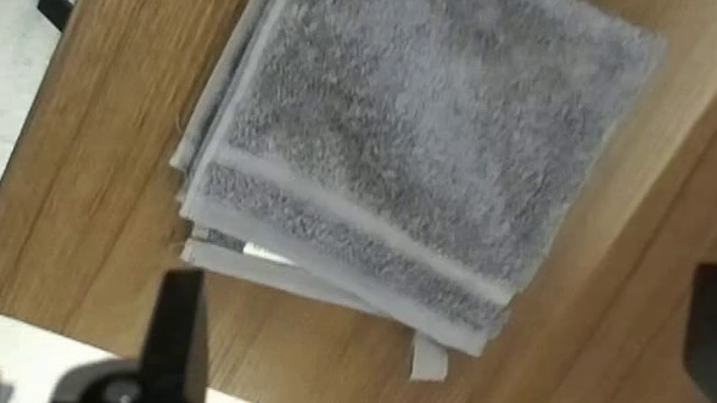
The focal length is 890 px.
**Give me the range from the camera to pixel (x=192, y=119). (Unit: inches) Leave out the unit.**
15.5

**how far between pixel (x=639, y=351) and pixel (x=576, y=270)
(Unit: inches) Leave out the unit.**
2.4

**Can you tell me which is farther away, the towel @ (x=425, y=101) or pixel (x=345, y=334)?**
pixel (x=345, y=334)

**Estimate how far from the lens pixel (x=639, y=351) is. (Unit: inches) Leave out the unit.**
18.8

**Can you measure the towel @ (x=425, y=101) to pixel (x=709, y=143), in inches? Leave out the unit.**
5.8

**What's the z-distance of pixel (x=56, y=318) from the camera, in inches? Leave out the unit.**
16.8

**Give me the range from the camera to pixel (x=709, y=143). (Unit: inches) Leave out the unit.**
17.2

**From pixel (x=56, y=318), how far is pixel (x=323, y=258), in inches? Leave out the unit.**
5.3

